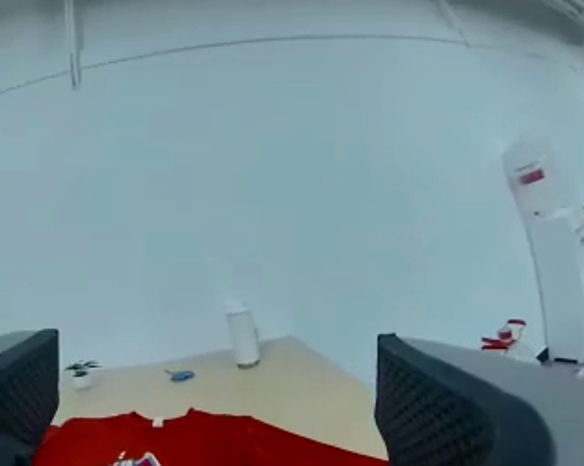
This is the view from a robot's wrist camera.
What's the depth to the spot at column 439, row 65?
~164.3 cm.
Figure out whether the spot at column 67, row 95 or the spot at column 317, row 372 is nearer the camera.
The spot at column 317, row 372.
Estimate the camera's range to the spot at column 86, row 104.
~94.7 cm.
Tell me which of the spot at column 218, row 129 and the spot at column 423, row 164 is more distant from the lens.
The spot at column 423, row 164.
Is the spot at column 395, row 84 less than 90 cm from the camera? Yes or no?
No.
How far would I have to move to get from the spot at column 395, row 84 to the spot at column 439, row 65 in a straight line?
~49.1 cm.
